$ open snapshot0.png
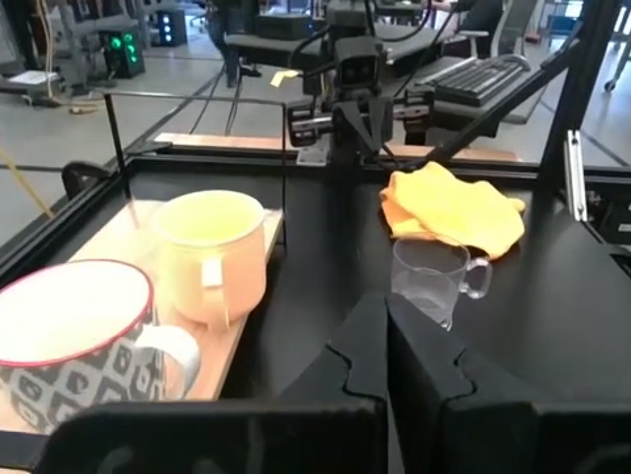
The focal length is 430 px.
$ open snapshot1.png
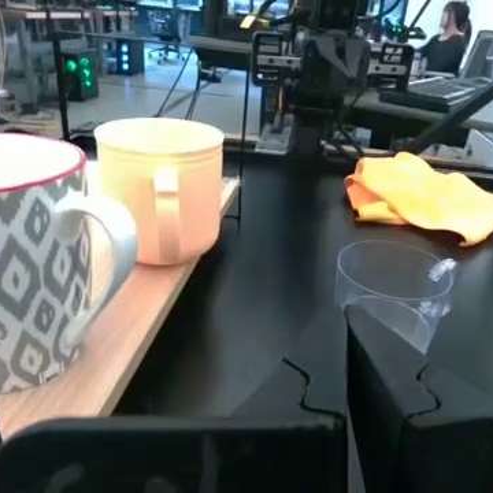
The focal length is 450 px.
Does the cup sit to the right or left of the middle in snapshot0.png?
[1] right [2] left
[2] left
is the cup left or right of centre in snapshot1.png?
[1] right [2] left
[2] left
